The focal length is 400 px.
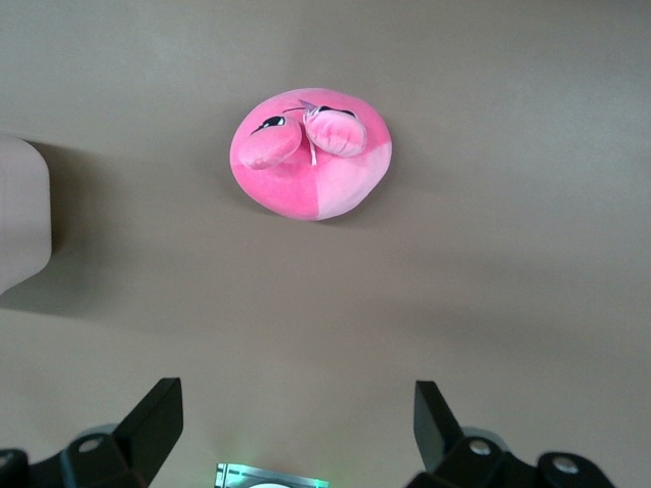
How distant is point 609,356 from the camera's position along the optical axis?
0.590 metres

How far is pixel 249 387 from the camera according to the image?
0.634 metres

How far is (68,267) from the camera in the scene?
59.3cm

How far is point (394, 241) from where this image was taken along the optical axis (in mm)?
560

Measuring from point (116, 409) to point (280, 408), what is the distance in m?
0.278

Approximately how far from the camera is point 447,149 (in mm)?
523

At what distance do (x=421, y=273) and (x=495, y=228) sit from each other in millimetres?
120

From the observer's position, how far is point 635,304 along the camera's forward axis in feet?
1.862

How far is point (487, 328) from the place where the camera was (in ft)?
1.930

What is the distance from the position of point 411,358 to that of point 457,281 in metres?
0.139

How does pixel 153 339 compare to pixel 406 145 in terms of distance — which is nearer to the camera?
pixel 406 145

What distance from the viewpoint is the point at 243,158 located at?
351 mm

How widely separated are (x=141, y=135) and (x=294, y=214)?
0.258 metres

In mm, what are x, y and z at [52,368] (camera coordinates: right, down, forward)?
(-444, 203, 641)

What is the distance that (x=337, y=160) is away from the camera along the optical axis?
38.7cm

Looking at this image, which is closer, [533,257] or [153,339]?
[533,257]

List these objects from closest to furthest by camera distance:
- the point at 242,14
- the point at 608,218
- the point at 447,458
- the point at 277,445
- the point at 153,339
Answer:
the point at 447,458, the point at 242,14, the point at 608,218, the point at 153,339, the point at 277,445

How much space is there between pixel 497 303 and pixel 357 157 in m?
0.331

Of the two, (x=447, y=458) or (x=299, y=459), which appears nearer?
(x=447, y=458)

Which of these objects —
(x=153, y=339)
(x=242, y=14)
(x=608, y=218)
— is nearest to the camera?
(x=242, y=14)

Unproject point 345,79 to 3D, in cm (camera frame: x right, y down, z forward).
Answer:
(2.6, -21.1, 50.6)

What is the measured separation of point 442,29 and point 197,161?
359 millimetres

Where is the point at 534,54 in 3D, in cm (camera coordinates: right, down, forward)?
(26.1, -23.6, 48.8)
